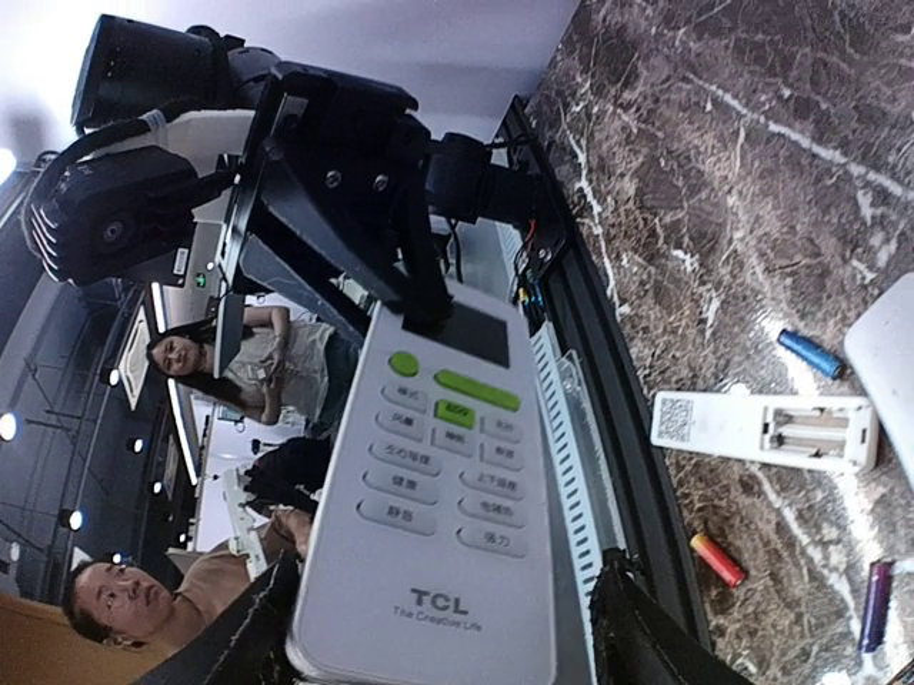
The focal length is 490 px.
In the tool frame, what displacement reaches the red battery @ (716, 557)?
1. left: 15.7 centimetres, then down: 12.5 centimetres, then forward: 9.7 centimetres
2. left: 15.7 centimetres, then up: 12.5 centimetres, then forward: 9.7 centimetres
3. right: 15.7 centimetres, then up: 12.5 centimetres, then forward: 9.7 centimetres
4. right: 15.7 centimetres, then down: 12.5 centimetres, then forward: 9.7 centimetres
4.

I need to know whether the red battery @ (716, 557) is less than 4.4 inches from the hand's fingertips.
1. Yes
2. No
2.

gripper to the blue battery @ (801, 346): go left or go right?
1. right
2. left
1.

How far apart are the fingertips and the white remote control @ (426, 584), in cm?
0.6 centimetres

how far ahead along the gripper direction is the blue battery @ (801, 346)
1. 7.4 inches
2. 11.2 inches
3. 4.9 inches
3.

